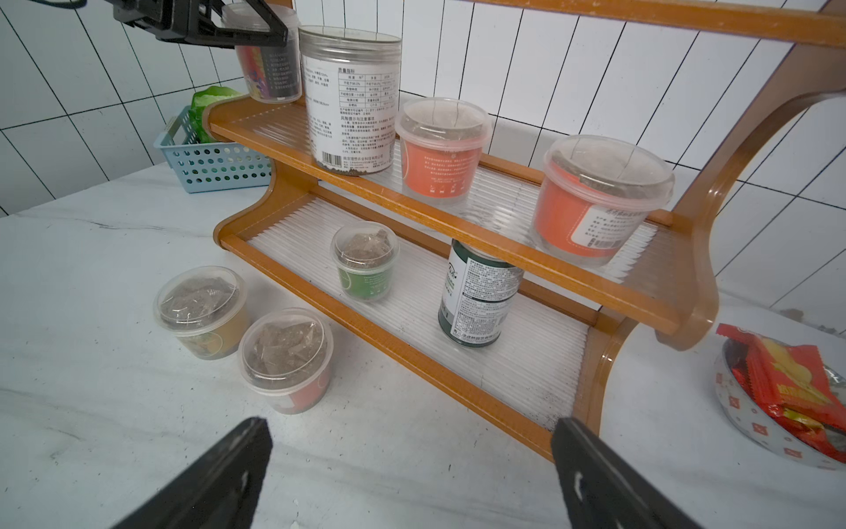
Is the white printed label at <350, 100> higher or lower than the gripper's aim point in the wrist camera, and by what distance? No need to be exact. Answer in a sentence. The gripper's vertical error to the white printed label at <350, 100>, expressed in its own frame, is 0.09 m up.
Is the dark multicoloured label at <268, 68> higher or lower than the gripper's aim point in the wrist camera, and by what distance? No need to be exact. Answer in a sentence. The gripper's vertical error to the dark multicoloured label at <268, 68>, expressed in its own frame, is 0.12 m up.
How far should the hand move laterally to line up with the dark green silver-topped jar at <479, 297>? No need to be exact. Answer in a sentence. Measured sideways from the fingers, the position of the dark green silver-topped jar at <479, 297> is 0.06 m right.
left/right distance from the fingertips to the white printed label at <350, 100>
No need to be exact. Answer in a sentence. The side offset from the fingertips to the white printed label at <350, 100> works out to 0.05 m left.
Current distance from fingertips to the green label at <365, 284>? No need to be exact. Reply in plain English. Distance from the fingertips to the green label at <365, 284>: 0.25 m.
Please report the left/right offset of the dark multicoloured label at <268, 68> from the gripper. No need to be exact. Answer in a sentence. The left-right offset of the dark multicoloured label at <268, 68> with respect to the end effector is 0.15 m left.
Moving forward 0.2 m along where it's aimed, does the hand stay short of the dark multicoloured label at <268, 68>? yes
